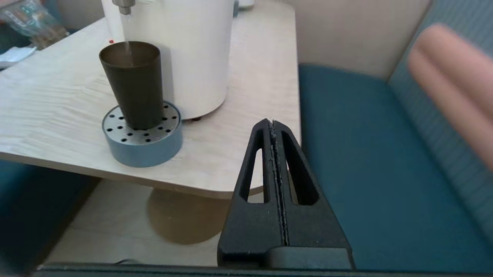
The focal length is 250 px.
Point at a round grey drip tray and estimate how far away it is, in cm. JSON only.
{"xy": [142, 140], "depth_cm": 37.0}
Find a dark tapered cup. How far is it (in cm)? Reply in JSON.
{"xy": [133, 84], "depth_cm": 32.9}
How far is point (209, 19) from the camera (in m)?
0.374
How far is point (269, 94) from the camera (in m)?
0.593
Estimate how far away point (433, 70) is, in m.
1.065
